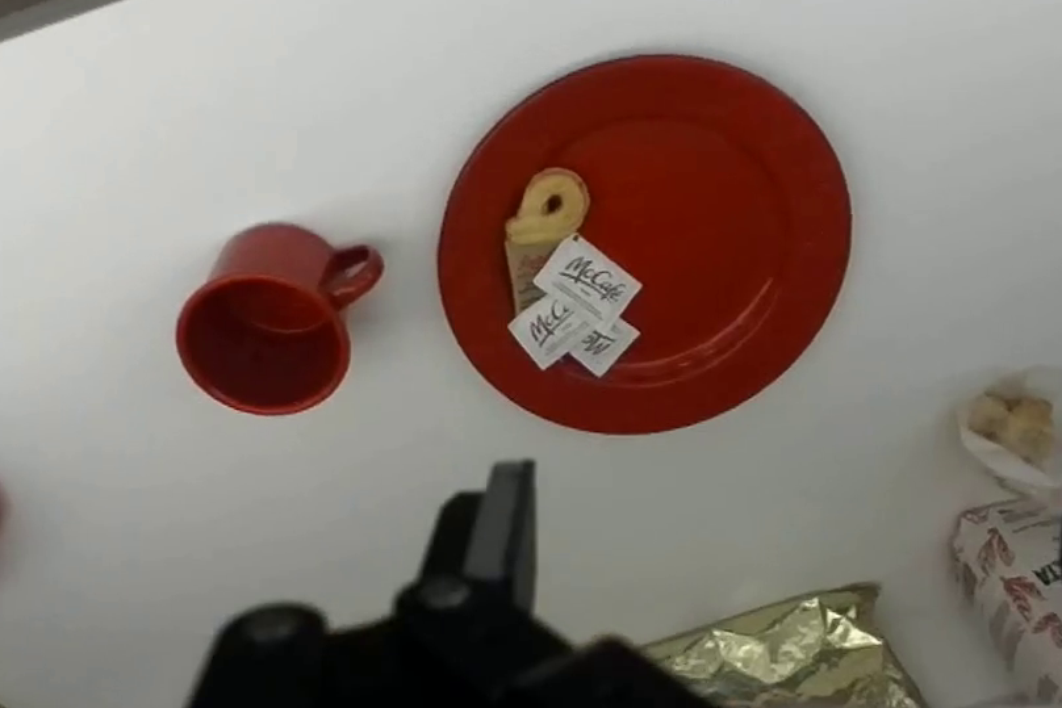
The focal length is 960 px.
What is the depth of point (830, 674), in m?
0.716
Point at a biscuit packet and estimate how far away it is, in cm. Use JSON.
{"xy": [1048, 420], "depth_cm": 64.3}
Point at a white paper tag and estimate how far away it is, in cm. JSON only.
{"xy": [580, 276], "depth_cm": 58.9}
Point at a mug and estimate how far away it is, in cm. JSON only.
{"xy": [259, 335], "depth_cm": 58.8}
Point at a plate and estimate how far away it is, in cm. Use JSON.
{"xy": [702, 160], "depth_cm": 56.9}
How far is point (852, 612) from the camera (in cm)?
73.7
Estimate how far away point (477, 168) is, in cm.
55.2
